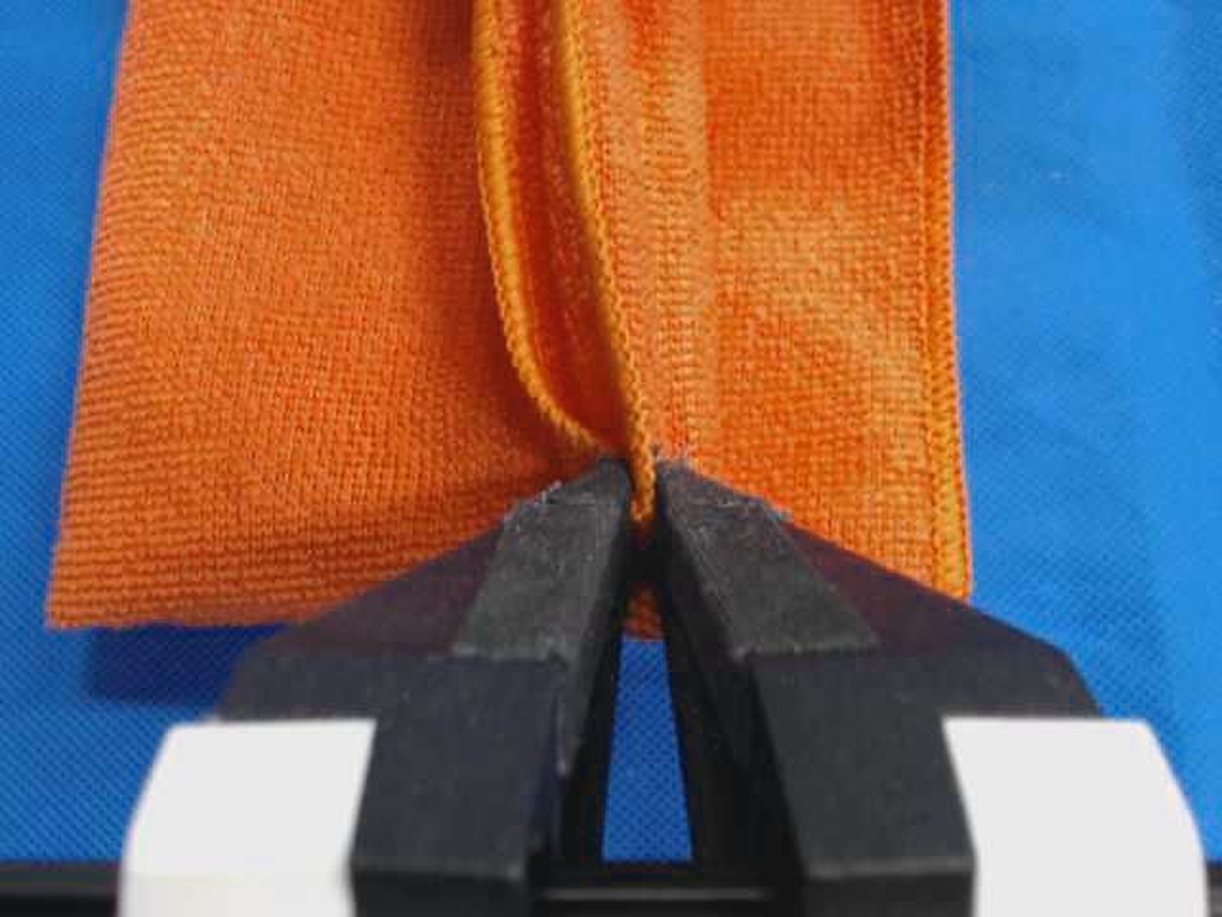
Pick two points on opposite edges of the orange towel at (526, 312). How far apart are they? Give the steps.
True size ≈ 13.2 cm
Edge pixels: (90, 312), (951, 312)
Size in pixels = 951 − 90 = 861 px
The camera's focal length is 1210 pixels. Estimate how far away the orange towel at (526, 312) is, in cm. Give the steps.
Depth = focal length × true size / size in pixels = 1210 × 13.2 / 861 = 18.6 cm
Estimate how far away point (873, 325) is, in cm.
18.4
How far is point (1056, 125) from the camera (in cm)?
20.8
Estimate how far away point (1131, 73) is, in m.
0.210
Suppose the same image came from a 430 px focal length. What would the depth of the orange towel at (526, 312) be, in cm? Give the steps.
Depth = focal length × true size / size in pixels = 430 × 13.2 / 861 = 6.6 cm
